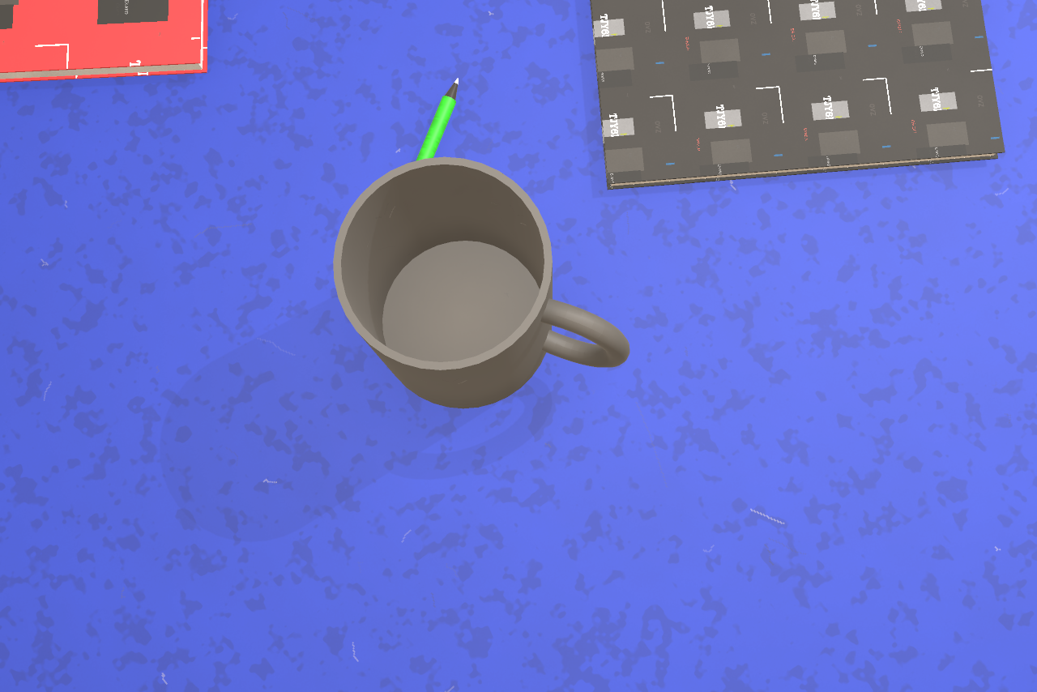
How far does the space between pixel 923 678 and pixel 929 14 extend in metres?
0.31

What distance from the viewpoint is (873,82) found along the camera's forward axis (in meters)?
0.55

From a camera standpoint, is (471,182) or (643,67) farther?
(643,67)

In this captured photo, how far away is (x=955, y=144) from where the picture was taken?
54.0 cm

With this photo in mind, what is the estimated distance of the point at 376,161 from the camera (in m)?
0.56

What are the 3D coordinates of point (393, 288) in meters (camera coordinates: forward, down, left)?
(0.540, -0.027, 0.059)

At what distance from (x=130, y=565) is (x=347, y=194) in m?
0.20

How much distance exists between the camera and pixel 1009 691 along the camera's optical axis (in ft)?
1.65

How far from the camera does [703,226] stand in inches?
21.48

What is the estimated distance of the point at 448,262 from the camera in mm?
542

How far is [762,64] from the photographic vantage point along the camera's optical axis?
1.804ft

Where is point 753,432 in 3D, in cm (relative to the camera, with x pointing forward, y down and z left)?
(52.7, 4.0, -10.8)

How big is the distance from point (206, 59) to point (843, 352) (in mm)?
342

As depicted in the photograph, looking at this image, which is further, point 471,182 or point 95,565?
point 95,565

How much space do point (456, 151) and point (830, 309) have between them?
194 millimetres

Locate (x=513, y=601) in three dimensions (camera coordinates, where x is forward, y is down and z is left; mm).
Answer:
(516, 116, 2)

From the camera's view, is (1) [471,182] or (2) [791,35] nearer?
(1) [471,182]

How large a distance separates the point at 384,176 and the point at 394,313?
11.2cm

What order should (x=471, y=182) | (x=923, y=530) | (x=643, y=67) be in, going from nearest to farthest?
(x=471, y=182) < (x=923, y=530) < (x=643, y=67)

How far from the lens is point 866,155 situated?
54.0 centimetres

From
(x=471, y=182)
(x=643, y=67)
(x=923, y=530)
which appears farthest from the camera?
(x=643, y=67)

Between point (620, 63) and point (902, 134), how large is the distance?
0.455 feet

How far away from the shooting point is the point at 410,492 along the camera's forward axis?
52.7 cm
